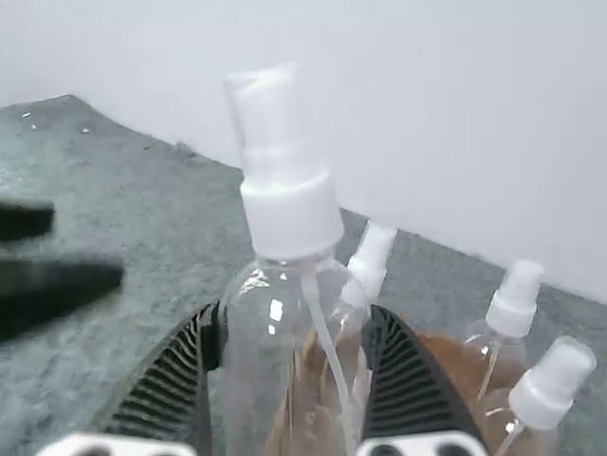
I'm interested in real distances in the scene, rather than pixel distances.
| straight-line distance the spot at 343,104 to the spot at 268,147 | 47.2 cm. |
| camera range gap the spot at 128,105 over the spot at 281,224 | 60.7 cm. |
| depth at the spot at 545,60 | 42.3 cm. |
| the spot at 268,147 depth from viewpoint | 10.4 cm. |
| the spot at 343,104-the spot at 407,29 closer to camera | The spot at 407,29. |
